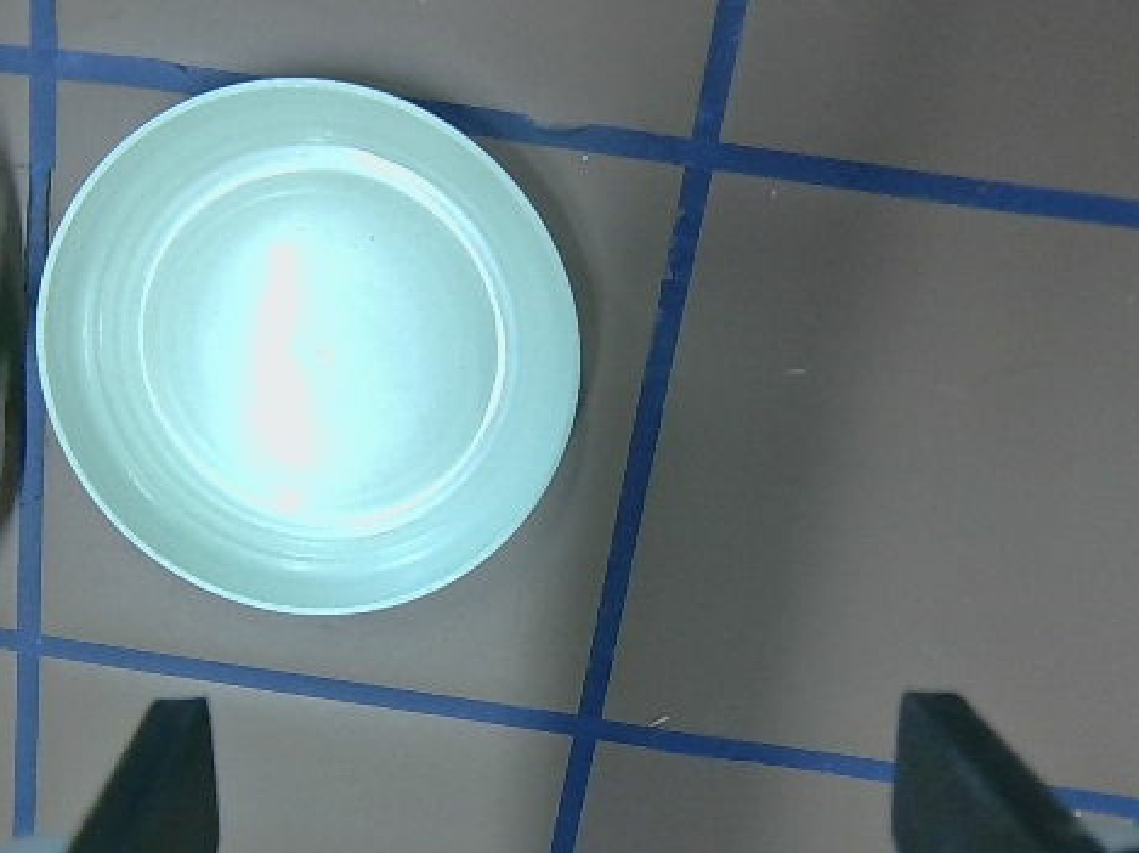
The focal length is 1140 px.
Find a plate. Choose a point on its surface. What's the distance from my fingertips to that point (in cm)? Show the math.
Where the fingertips would meet: at (551, 720), depth ~ 15.9 cm
Plate: at (309, 348), depth ~ 42.5 cm
Ahead = object depth - fingertip depth = 42.5 - 15.9 = 26.6 cm
Right of the fingertips ~ -7.2 cm
Down from the fingertips ~ -7.4 cm
Distance = sqrt(ahead**2 + right**2 + down**2) = sqrt(26.6**2 + (-7.2)**2 + (-7.4)**2) = 28.5 cm
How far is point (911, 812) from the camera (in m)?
0.140
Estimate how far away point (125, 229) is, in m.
0.406
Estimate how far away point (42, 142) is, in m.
0.416
